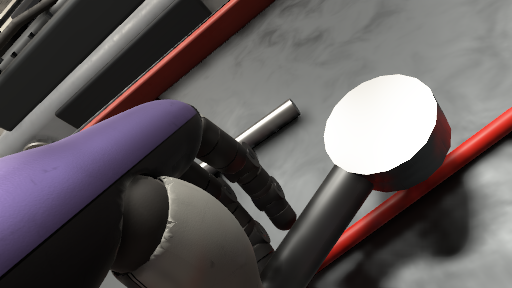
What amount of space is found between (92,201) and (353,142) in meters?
0.20

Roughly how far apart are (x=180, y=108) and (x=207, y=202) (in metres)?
0.08

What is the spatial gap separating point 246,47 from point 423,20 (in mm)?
358

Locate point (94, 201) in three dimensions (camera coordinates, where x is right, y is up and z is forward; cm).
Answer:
(-5.2, -1.9, 10.3)

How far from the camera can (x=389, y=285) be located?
0.881 ft

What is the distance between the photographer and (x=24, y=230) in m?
0.08

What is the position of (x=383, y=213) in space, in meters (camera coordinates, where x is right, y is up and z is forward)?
(0.116, -0.063, 0.290)

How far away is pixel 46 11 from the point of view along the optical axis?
7.216 feet

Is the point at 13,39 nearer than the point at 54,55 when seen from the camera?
No

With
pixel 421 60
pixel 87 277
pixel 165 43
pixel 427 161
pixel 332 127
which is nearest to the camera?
pixel 87 277

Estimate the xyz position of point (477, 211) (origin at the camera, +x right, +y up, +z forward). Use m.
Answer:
(0.180, -0.055, 0.259)

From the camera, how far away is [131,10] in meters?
2.08

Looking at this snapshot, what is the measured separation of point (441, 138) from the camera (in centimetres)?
22.7

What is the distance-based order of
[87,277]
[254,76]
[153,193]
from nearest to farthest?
[87,277] → [153,193] → [254,76]

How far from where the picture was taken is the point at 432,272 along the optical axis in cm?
25.5

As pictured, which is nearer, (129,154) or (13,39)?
(129,154)

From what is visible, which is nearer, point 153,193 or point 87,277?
point 87,277

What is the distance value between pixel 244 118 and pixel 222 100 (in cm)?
10.0

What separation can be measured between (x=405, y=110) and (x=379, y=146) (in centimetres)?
3.3

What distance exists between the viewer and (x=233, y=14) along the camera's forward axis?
71.3 centimetres

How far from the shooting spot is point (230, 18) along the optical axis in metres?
0.72

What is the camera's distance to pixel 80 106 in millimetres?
2343

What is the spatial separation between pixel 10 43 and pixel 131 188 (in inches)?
122.54
